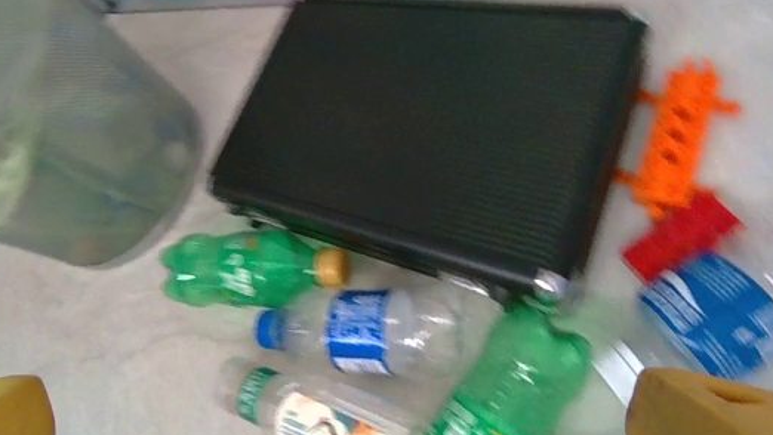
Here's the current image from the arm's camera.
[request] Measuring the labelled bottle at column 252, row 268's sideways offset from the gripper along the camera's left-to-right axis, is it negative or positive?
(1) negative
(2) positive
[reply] 1
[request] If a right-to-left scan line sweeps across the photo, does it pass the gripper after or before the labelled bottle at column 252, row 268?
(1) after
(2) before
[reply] 2
